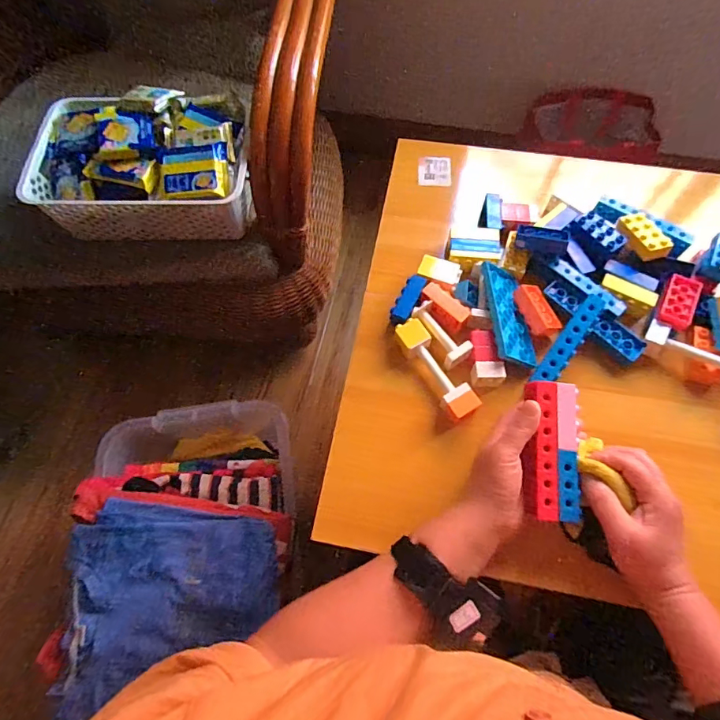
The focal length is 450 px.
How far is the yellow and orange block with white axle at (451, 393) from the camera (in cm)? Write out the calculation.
Edge pixels: (406, 321), (468, 416)
True size ≈ 13.2 cm
Size in pixels = √((468 - 406)² + (416 - 321)²) = 113 px
Distance from the camera = focal length · true size / size in pixels = 450 · 13.2 / 113 = 52.6 cm
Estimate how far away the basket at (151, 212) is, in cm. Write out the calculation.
Edge pixels: (34, 139), (250, 227)
True size ≈ 35.4 cm
Size in pixels = √((250 - 34)² + (227 - 139)²) = 233 px
Distance from the camera = focal length · true size / size in pixels = 450 · 35.4 / 233 = 68.4 cm
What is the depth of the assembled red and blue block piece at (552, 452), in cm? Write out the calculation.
Edge pixels: (549, 381), (553, 523)
True size ≈ 13.9 cm
Size in pixels = √((553 - 549)² + (523 - 381)²) = 142 px
Distance from the camera = focal length · true size / size in pixels = 450 · 13.9 / 142 = 44.0 cm
